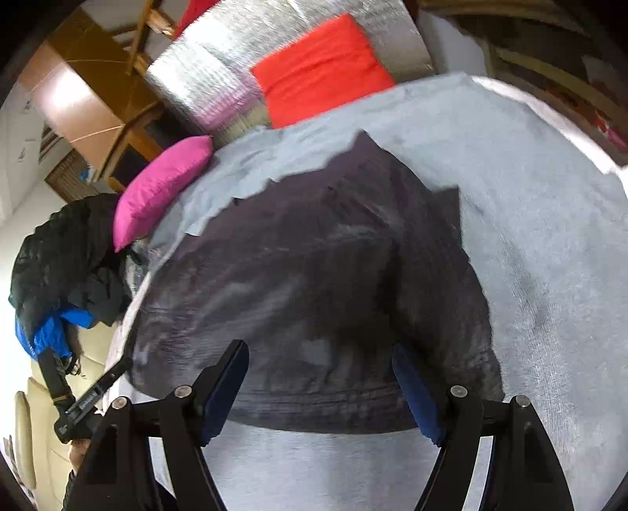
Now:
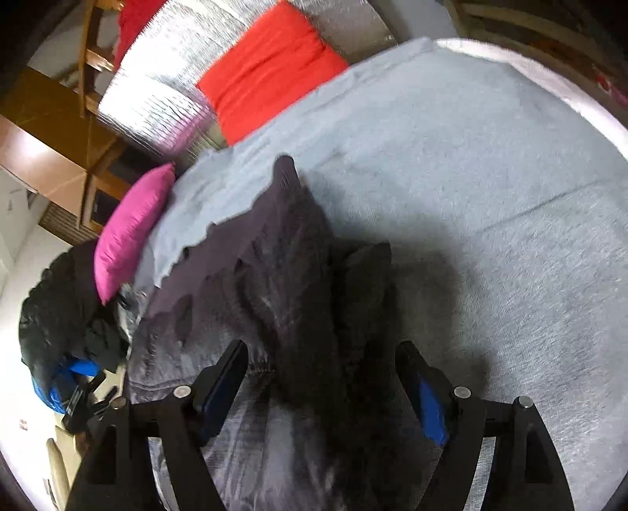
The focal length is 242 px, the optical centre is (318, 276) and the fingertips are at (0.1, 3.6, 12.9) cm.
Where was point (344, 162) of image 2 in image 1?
[404, 146]
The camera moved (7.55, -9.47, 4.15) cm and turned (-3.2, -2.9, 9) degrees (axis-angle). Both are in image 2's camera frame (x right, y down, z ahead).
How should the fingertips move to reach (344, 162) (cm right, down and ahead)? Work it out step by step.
Match in image 1: (404, 146)
Lens distortion: too large to triangulate
Depth by eye ~ 22.2 cm
Right of the camera ~ 2.6 cm
Down from the camera ~ -11.4 cm
Offset = (right, down, depth) - fingertips = (2.6, -11.4, 22.2) - (0.1, 3.6, 12.9) = (2.5, -15.0, 9.3) cm
Is that point where the fingertips would close? no
